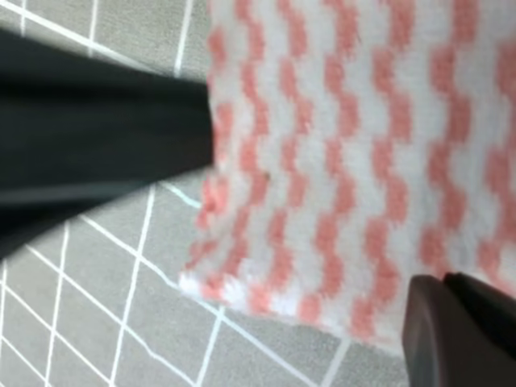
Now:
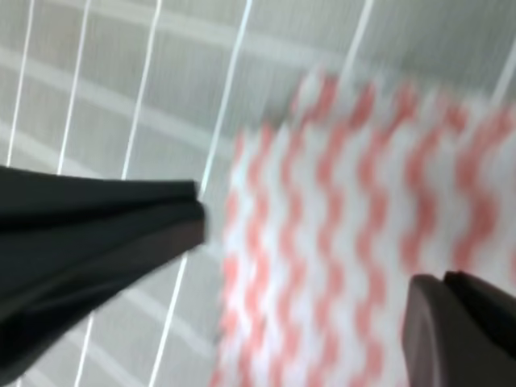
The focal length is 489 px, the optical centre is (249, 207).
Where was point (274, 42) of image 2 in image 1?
out of view
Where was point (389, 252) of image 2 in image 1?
[426, 91]
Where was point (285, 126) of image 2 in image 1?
out of view
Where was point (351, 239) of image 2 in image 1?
[379, 79]
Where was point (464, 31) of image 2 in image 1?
out of view
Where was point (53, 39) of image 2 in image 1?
out of view
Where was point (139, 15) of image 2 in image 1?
out of view
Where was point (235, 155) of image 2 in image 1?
out of view
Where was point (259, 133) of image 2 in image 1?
out of view
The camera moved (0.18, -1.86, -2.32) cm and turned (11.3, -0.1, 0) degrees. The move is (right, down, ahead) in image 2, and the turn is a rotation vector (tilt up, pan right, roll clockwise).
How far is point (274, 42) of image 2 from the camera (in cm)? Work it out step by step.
In image 1: out of view, so can't triangulate
Depth by eye: about 17.3 cm
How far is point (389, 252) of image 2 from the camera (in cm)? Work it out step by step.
In image 1: (426, 91)
Lens distortion: small
Without the rotation = (426, 91) rotated by (-11.3, 0.1, 0) degrees = (422, 189)
Disparity in y = 189 - 252 = -63 px
Pixels from centre = 189 - 207 = -18 px
Depth = (focal length * move down - pixels from centre * move ahead) / disparity = (489 * (-1.86) - (-18) * (-2.32)) / (-63) = (-909.54 - 41.76) / (-63) = -951.3 / (-63) = 15.1 cm
